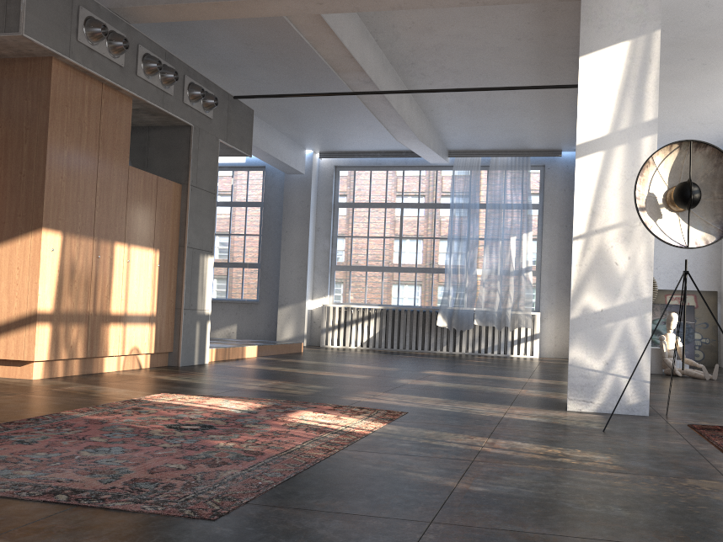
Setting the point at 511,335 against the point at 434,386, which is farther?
the point at 511,335

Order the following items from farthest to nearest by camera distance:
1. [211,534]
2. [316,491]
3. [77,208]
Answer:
[77,208], [316,491], [211,534]

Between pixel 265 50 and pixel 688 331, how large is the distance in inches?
354

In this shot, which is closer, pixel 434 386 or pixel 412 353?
pixel 434 386

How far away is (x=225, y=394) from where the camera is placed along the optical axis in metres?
5.77

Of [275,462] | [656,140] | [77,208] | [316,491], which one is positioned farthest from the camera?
[77,208]

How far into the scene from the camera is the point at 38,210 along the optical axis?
638cm

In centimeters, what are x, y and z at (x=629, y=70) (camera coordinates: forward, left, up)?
(556, -201, 151)

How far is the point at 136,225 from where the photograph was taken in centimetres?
768

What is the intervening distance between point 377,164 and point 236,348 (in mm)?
6444

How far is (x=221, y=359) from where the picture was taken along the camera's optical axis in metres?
9.71

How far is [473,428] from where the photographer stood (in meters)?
4.39

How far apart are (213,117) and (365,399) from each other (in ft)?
15.3

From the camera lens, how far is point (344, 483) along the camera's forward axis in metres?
2.84

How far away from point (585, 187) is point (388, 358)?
6.44 meters

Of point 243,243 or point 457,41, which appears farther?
point 243,243

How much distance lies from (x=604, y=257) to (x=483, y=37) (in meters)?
4.20

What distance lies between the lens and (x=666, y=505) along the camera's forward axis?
8.66 feet

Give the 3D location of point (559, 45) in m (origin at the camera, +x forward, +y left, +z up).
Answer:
(8.87, -2.35, 2.69)

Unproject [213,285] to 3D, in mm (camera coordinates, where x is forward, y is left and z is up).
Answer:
(16098, 3149, -319)

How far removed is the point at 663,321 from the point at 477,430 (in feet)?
34.1

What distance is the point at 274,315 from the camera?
15.7 meters

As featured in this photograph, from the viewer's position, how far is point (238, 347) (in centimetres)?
1019
